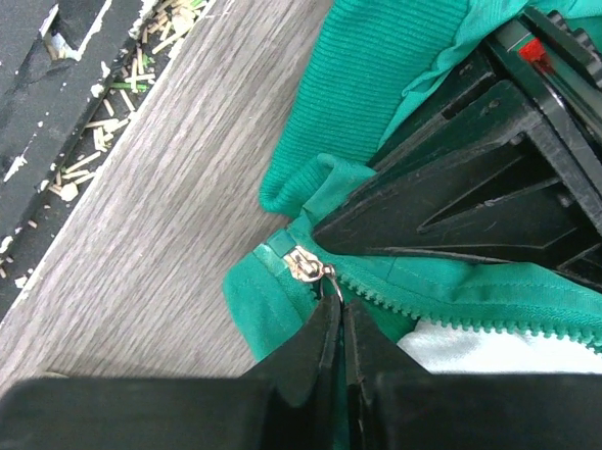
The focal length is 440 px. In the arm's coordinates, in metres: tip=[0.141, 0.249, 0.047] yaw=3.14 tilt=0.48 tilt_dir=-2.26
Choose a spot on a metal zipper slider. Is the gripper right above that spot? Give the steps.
Metal zipper slider: at (310, 269)
Going straight down, the gripper lands at: (312, 252)
Offset right in the image: about -0.007 m
Offset up in the image: about 0.008 m (measured parallel to the ground, though from here the point appears below the landing spot)
Image right, in the arm's axes = (cos(yaw), sin(yaw)) = (cos(3.14), sin(3.14)) = (-1.000, 0.002)
Image up, in the arm's axes = (-sin(yaw), cos(yaw)) = (-0.002, -1.000)
Move = offset right * image right + offset up * image up = -0.007 * (-1.000, 0.002) + 0.008 * (-0.002, -1.000) = (0.007, -0.008) m
Target = tip + move = (0.141, 0.249) + (0.007, -0.008) = (0.148, 0.241) m
Distance to move = sqrt(0.007^2 + (-0.008)^2) = 0.011 m
Lined up (within 0.02 m)? 0.011 < 0.02, so yes
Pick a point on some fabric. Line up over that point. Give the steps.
Fabric: at (390, 46)
Going straight down, the gripper lands at: (312, 252)
Offset right in the image: about 0.025 m
Offset up in the image: about 0.077 m
Image right, in the arm's axes = (cos(yaw), sin(yaw)) = (cos(3.14), sin(3.14)) = (-1.000, 0.002)
Image up, in the arm's axes = (-sin(yaw), cos(yaw)) = (-0.002, -1.000)
Move = offset right * image right + offset up * image up = 0.025 * (-1.000, 0.002) + 0.077 * (-0.002, -1.000) = (-0.025, -0.077) m
Target = tip + move = (0.141, 0.249) + (-0.025, -0.077) = (0.116, 0.172) m
Distance to move = sqrt((-0.025)^2 + (-0.077)^2) = 0.081 m
Lined up before moving (within 0.02 m)? 0.081 >= 0.02, so no
